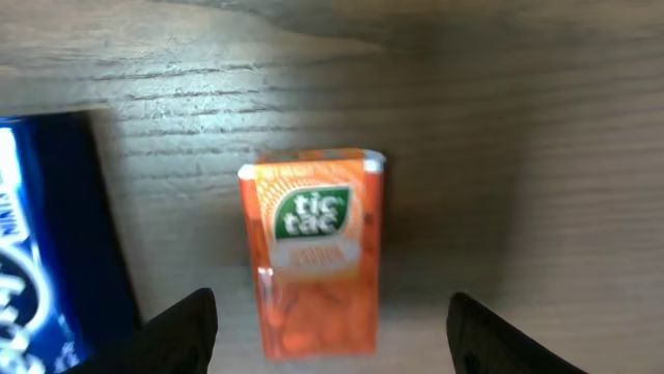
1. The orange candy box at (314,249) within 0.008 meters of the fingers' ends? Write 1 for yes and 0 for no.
0
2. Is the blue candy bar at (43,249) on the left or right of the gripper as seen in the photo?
Left
